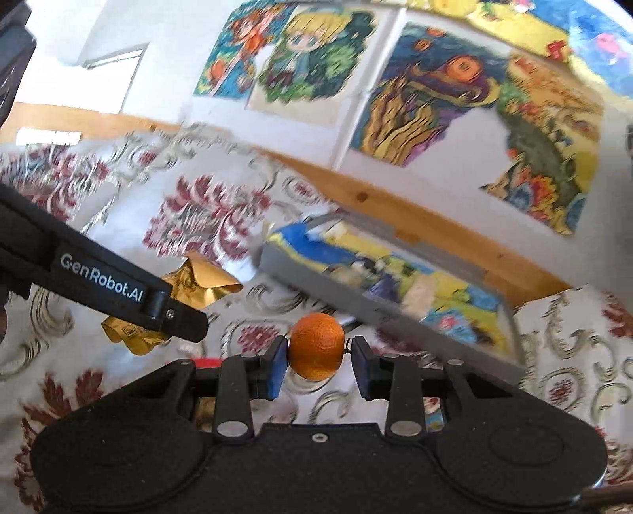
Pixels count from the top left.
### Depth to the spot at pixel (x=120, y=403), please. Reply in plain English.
Approximately 0.056 meters.

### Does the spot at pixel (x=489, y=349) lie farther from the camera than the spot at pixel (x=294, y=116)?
no

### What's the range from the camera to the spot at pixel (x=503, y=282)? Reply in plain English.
I'd say 0.475 meters.

